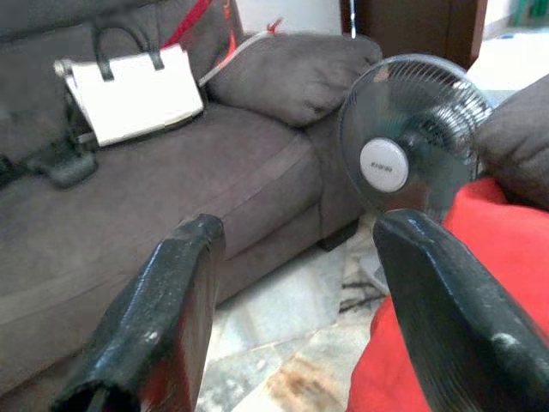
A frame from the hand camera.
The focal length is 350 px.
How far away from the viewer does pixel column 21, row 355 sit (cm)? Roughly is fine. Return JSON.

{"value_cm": 59}

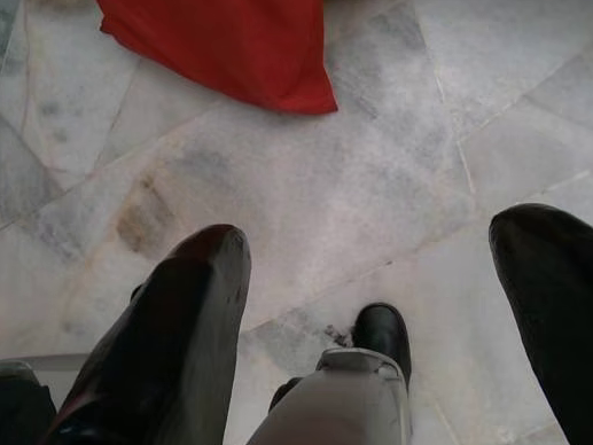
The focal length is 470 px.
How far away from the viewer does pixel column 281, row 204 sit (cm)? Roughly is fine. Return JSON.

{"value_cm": 66}

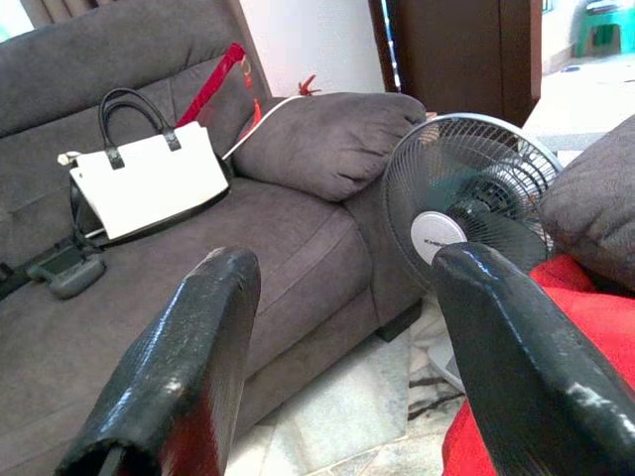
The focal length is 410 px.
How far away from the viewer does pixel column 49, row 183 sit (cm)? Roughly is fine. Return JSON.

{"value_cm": 91}

